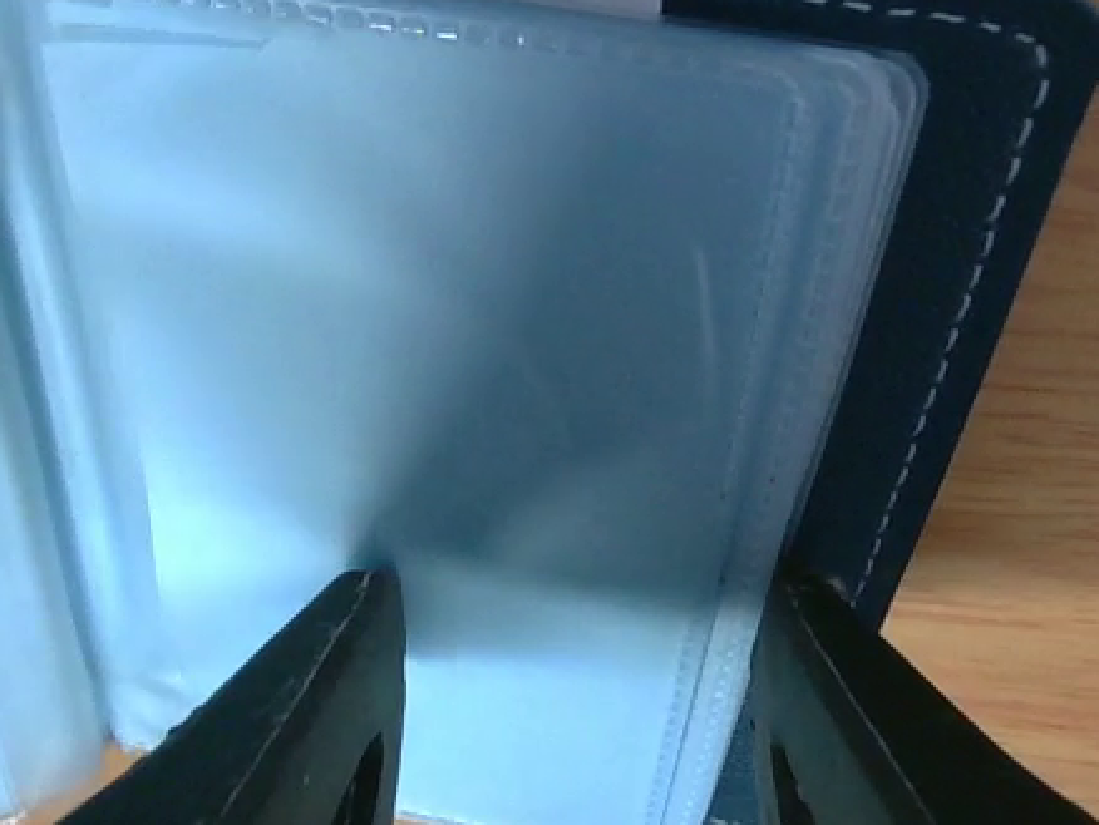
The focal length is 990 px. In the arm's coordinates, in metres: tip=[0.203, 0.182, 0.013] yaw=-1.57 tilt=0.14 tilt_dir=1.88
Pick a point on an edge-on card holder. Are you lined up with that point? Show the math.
Edge-on card holder: at (1004, 51)
Spot straight below the gripper: (576, 620)
Error right in the picture ≈ 0.030 m
Error up in the picture ≈ 0.055 m
Picture right, in the arm's axes = (cos(yaw), sin(yaw)) = (cos(-1.57), sin(-1.57)) = (0.001, -1.000)
Picture up, in the arm's axes = (-sin(yaw), cos(yaw)) = (1.000, 0.001)
Move = error right * picture right + error up * picture up = 0.030 * (0.001, -1.000) + 0.055 * (1.000, 0.001) = (0.055, -0.030) m
Target = tip + move = (0.203, 0.182) + (0.055, -0.030) = (0.258, 0.152) m
Length of the move = sqrt(0.055^2 + (-0.030)^2) = 0.063 m
Lined up (within 0.02 m)? 0.063 >= 0.02, so no
